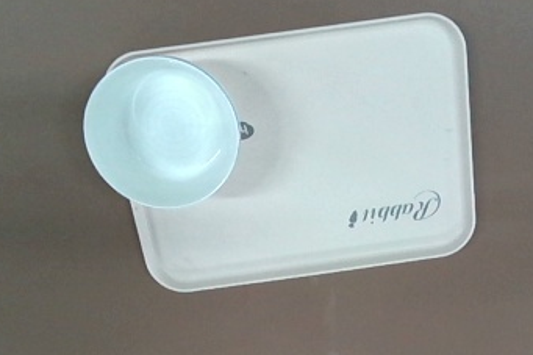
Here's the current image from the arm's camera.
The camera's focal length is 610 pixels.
What does the white bowl located at (163, 138) measure across? A rough figure will do. Answer: It measures about 12 centimeters.
Quick one: depth of the white bowl located at (163, 138)? A rough figure will do. Answer: Its depth is about 51 centimeters.
